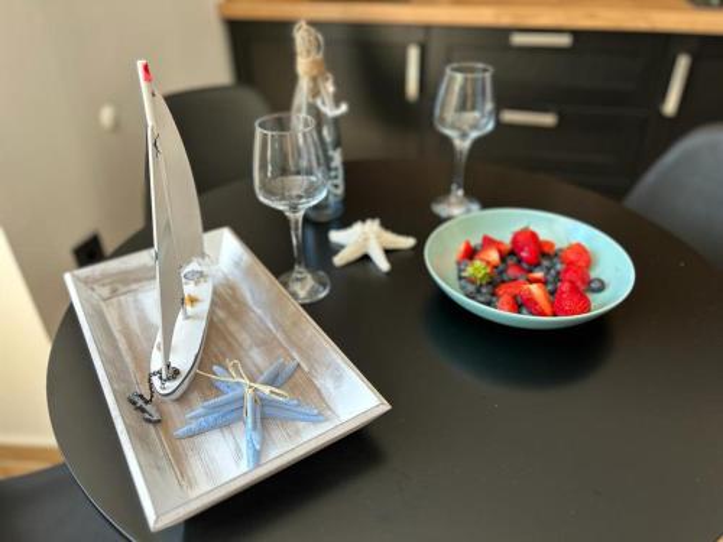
The overall length of the dark glass bottle works out to 22.3 cm.
Width-wise, the wine glass at pixel (291, 188) comes in at 6.7 cm.
In the real world, the longest dimension of the decorative sailboat model is about 31.1 cm.
Looking through the camera, the teal bowl at pixel (545, 229) is about 92.0 cm away.
Taking its longest dimension, the teal bowl at pixel (545, 229) measures about 22.4 cm.
